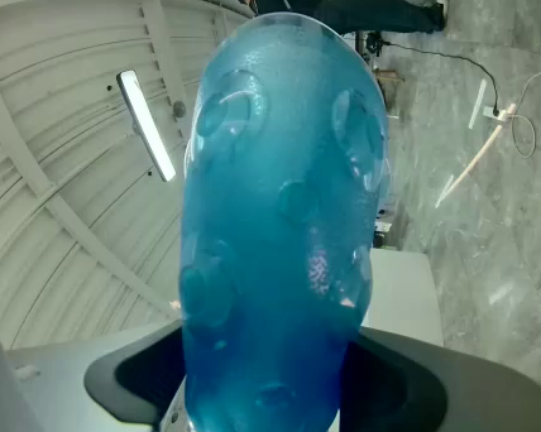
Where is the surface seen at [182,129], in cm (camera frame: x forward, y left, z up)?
(247.1, 122.6, 124.9)

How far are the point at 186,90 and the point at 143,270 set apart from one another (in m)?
2.63

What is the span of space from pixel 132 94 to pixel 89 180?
872 millimetres

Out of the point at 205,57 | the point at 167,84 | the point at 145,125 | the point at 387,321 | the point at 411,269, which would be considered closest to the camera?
the point at 387,321

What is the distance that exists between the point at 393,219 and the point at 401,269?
1.08 meters

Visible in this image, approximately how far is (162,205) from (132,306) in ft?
4.37

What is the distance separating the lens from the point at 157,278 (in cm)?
223.7

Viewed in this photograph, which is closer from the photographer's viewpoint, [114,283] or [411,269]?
[411,269]

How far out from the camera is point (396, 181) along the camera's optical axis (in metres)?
2.19

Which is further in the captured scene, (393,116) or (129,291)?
(393,116)

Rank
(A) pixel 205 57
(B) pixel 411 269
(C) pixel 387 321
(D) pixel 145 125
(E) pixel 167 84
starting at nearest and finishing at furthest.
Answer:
(C) pixel 387 321 → (B) pixel 411 269 → (D) pixel 145 125 → (E) pixel 167 84 → (A) pixel 205 57

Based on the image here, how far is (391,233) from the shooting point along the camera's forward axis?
2.22 m

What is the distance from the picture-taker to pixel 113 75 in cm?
134.8

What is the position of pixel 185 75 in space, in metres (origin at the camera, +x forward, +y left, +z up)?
(2.398, 1.236, 2.141)

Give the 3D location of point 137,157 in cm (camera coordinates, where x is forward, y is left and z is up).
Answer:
(184.5, 147.8, 68.4)

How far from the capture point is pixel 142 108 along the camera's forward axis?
1.48 meters

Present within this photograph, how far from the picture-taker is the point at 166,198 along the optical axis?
2.36 m

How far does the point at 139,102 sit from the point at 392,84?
308.5 centimetres

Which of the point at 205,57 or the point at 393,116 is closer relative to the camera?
the point at 393,116

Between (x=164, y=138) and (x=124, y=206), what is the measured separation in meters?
1.05

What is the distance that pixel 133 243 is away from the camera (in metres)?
1.87

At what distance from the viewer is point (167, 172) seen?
1.95 meters

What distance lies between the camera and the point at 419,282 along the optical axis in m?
1.22
